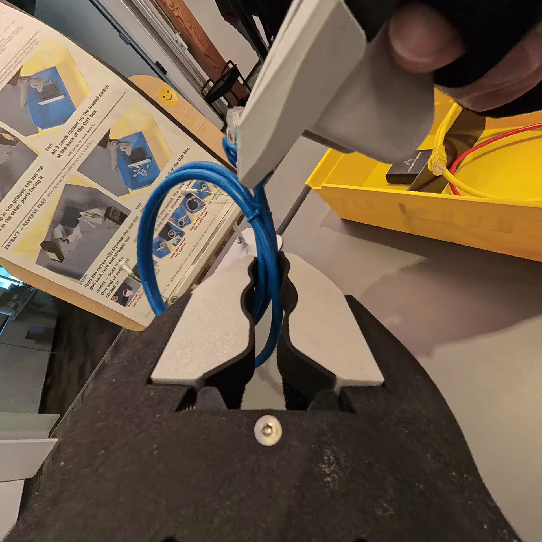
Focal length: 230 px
lens-to-surface at (300,118) distance:
7cm
farthest of the surface at (537,112) and the surface at (279,155):
The surface at (537,112)
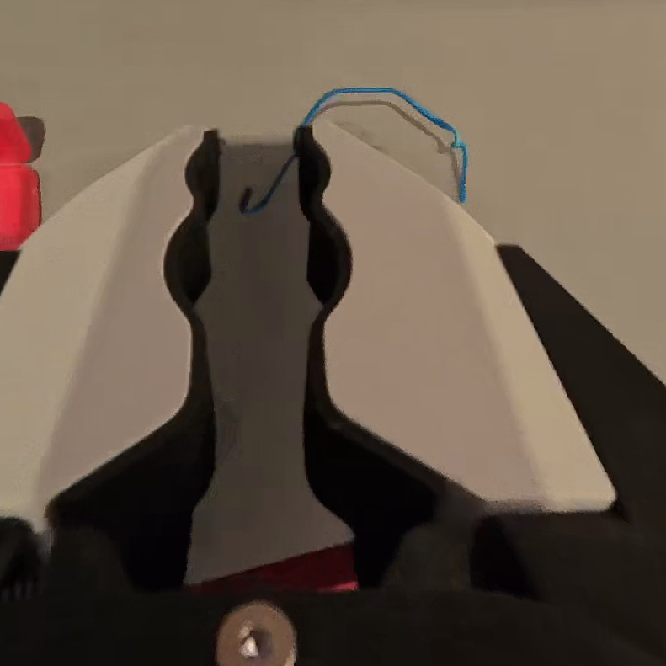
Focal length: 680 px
lens-to-surface at (115,561) distance:
6cm
farthest of the surface at (333,632) and the surface at (491,29):
The surface at (491,29)
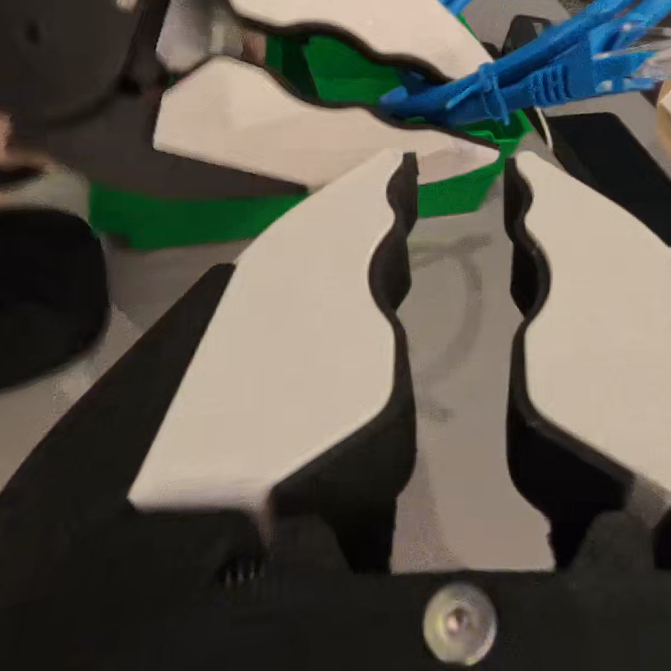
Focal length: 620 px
lens-to-surface at (638,299) distance:
8cm
farthest of the surface at (368,205) and the surface at (662,203):
The surface at (662,203)
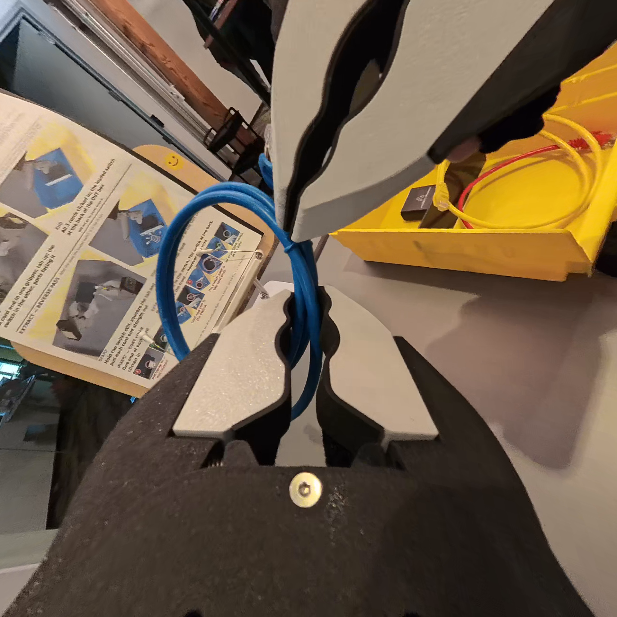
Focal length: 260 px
lens-to-surface at (197,461) distance:
6cm
farthest of the surface at (333,377) and the surface at (94,563):
The surface at (333,377)
